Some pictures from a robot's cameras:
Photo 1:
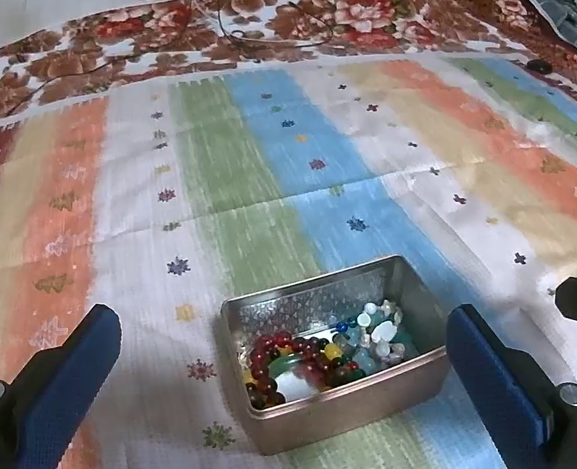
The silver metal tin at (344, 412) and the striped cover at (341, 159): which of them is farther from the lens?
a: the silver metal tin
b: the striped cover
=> b
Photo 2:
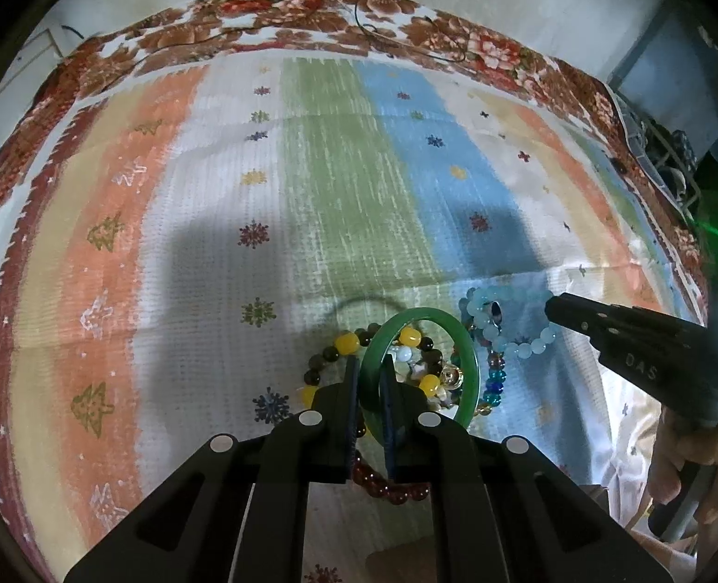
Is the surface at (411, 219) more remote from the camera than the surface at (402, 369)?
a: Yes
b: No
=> a
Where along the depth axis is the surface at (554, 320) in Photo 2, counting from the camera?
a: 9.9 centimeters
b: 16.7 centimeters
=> b
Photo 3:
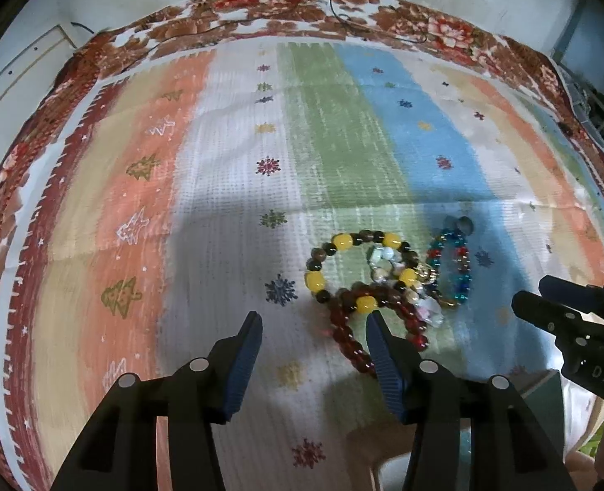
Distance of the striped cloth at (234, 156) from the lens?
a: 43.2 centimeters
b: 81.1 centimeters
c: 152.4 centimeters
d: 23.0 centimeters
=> d
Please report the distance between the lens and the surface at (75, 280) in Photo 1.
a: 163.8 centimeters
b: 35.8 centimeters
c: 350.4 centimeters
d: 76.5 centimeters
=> b
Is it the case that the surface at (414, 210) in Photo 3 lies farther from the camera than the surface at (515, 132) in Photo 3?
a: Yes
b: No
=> b
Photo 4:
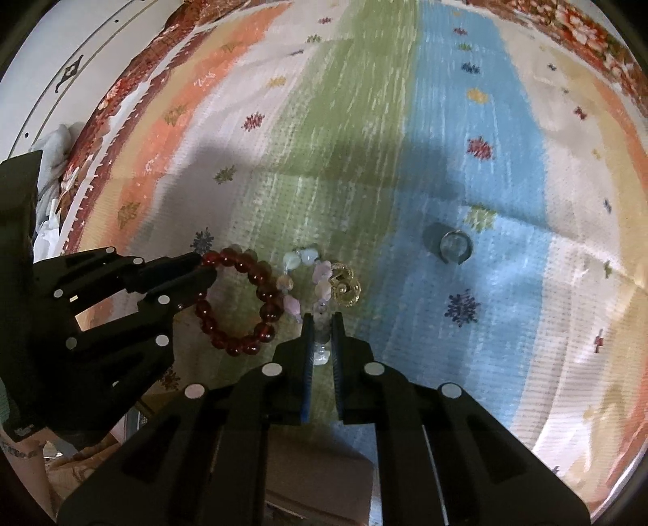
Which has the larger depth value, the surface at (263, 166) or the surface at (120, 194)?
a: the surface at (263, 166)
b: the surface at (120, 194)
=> b
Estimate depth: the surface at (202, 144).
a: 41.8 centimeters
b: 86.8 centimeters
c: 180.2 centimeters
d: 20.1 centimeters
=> d
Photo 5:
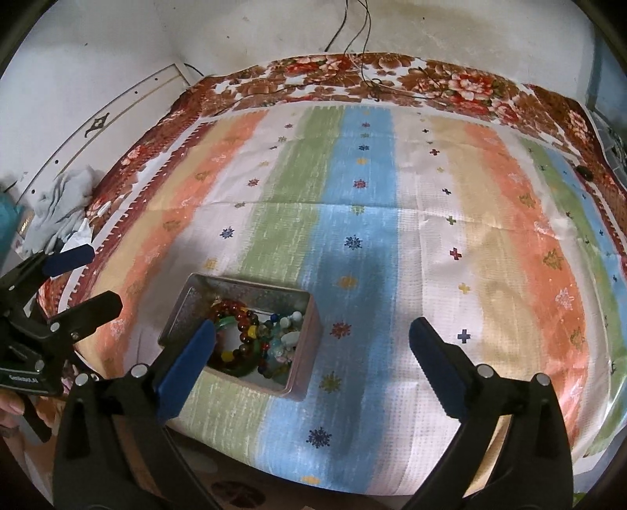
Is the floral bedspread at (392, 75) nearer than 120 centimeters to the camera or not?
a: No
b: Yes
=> b
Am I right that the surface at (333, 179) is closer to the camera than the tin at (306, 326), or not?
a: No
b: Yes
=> a
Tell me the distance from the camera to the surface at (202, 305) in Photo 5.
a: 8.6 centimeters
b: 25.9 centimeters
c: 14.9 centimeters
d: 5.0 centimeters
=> b
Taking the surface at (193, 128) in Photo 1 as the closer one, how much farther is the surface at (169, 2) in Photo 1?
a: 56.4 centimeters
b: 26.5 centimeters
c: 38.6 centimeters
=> c
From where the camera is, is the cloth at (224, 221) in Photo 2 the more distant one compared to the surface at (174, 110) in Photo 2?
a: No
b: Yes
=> a
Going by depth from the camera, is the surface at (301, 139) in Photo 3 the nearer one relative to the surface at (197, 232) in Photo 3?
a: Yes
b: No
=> b
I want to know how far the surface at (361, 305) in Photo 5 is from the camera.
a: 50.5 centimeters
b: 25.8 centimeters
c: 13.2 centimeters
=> b
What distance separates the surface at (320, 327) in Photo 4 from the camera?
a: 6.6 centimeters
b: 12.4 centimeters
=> b
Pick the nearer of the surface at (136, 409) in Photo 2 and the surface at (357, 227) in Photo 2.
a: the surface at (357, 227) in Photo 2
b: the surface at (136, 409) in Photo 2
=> b
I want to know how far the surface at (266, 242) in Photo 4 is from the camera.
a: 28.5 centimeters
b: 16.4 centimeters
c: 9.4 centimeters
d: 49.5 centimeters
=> b
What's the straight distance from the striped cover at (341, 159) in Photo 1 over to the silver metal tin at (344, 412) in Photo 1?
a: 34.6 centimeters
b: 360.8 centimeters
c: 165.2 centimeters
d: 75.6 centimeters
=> a
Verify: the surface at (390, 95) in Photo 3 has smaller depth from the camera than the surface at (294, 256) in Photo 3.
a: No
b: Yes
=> a
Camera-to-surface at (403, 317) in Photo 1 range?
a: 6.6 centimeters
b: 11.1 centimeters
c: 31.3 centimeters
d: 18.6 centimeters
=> c
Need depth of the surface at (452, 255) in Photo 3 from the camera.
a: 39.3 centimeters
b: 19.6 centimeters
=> b
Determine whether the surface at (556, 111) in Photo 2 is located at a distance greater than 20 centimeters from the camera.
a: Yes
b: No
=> a
